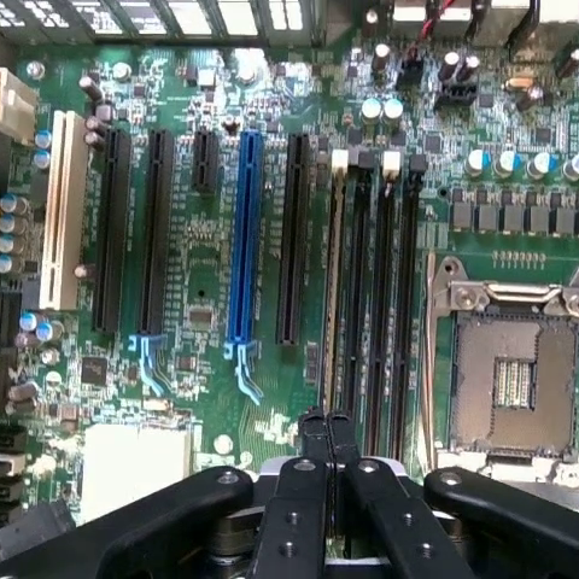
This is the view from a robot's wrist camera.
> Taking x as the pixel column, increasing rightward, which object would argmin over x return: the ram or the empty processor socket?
the ram
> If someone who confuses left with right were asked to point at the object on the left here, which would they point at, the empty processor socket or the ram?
the empty processor socket
